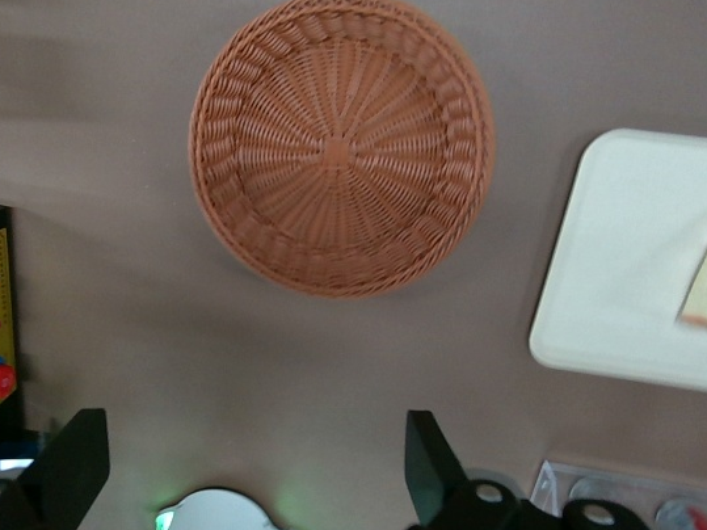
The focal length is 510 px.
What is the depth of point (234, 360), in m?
0.643
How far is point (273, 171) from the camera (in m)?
0.544
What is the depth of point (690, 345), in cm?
55.9
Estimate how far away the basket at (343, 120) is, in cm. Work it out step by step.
Physical size ≈ 28.8 cm
Opposite edges: (190, 143), (493, 143)
Size in the image = 493 − 190 = 303 px
Depth = focal length × physical size ÷ size in the image = 510 × 28.8 ÷ 303 = 48.5 cm
